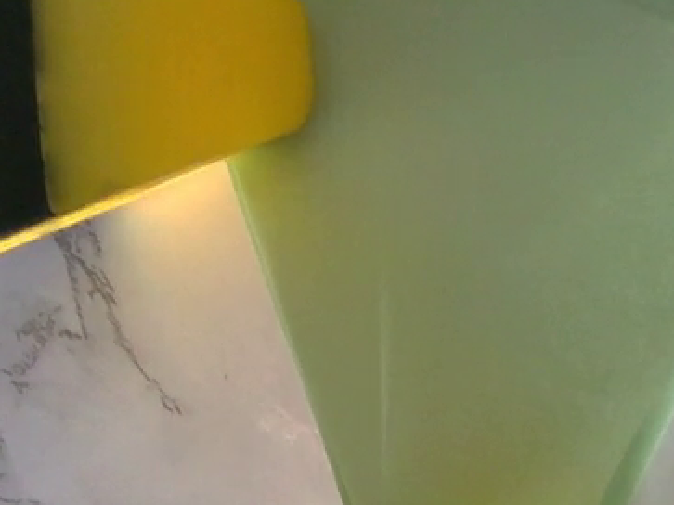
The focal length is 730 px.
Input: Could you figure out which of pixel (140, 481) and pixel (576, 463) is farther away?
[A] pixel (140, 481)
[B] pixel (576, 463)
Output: [A]
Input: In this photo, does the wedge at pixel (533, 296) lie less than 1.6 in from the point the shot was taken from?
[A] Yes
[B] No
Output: [B]
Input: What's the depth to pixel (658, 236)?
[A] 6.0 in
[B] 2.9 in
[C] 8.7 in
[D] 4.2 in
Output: [B]
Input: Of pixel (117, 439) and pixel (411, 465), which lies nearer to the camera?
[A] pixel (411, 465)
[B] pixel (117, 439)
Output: [A]
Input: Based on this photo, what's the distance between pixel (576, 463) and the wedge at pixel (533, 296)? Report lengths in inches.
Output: 0.8 in
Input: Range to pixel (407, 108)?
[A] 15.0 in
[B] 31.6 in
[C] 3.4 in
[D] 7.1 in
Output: [C]
